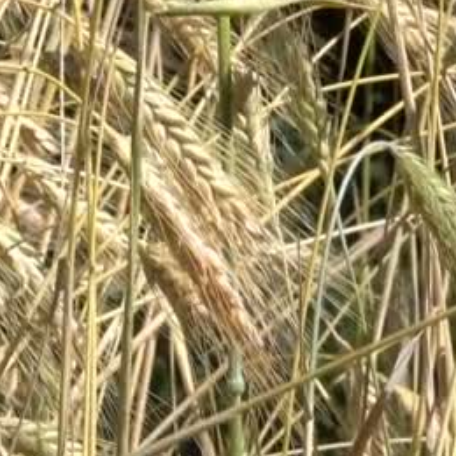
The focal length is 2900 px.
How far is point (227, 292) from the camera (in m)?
0.858
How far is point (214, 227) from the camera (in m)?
0.876
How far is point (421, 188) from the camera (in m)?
0.912
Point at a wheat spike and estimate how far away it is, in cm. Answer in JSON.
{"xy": [181, 148], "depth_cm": 89.6}
